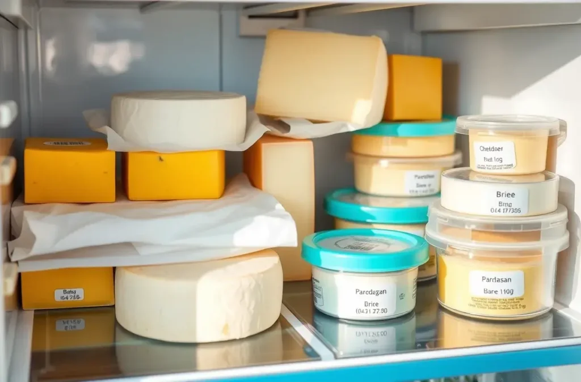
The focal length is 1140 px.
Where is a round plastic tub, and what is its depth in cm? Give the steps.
Location: (495, 276)
Edges: (437, 272), (554, 279)
Span in pixels = sqrt((554 - 437)^2 + (279 - 272)^2) = 117 px
Physical span ≈ 10.9 cm
Depth = focal length * physical span / span in pixels = 1140 * 10.9 / 117 = 106.2 cm
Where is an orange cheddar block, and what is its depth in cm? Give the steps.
Location: (287, 189)
Edges: (276, 136), (305, 279)
Span in pixels = sqrt((305 - 276)^2 + (279 - 136)^2) = 146 px
Physical span ≈ 14.9 cm
Depth = focal length * physical span / span in pixels = 1140 * 14.9 / 146 = 116.3 cm
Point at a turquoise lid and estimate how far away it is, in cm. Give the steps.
Location: (364, 250)
Edges: (303, 249), (427, 251)
Span in pixels = sqrt((427 - 303)^2 + (251 - 249)^2) = 124 px
Physical span ≈ 11.9 cm
Depth = focal length * physical span / span in pixels = 1140 * 11.9 / 124 = 109.4 cm
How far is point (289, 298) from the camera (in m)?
1.146
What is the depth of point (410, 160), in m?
1.202
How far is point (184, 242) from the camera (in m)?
1.055
